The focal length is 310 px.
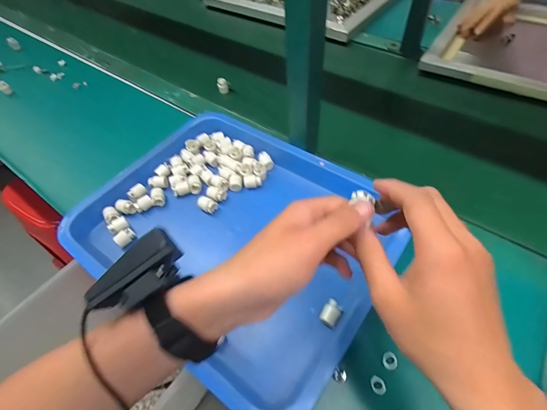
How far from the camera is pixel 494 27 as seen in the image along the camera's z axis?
30.03 inches

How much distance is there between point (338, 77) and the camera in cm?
73.9

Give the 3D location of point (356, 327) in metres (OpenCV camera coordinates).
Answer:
(0.092, 0.137, 0.341)

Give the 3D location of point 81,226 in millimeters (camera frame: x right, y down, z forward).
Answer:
(-296, 34, 484)

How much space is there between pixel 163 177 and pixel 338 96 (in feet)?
1.536

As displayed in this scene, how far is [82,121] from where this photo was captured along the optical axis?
3.141 ft

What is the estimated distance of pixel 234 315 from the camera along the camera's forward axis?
22.4 cm

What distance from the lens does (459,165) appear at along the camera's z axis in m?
0.733

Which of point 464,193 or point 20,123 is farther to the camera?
point 20,123

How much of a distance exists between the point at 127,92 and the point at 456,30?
994mm

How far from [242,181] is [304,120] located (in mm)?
140

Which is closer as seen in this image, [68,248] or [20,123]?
[68,248]

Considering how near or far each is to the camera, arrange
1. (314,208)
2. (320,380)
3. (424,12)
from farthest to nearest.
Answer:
1. (424,12)
2. (320,380)
3. (314,208)

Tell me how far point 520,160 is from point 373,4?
57.7 cm

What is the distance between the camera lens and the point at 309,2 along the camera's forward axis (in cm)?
34.5

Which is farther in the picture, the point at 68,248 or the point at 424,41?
the point at 424,41

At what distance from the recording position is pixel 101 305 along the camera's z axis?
226mm

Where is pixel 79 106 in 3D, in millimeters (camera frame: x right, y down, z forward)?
(-577, -294, 935)

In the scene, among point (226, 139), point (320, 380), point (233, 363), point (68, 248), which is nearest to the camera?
point (320, 380)

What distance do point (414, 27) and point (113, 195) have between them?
721 mm

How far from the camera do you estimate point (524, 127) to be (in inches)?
25.57

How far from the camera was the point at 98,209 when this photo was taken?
19.68 inches

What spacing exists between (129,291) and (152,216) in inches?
12.02
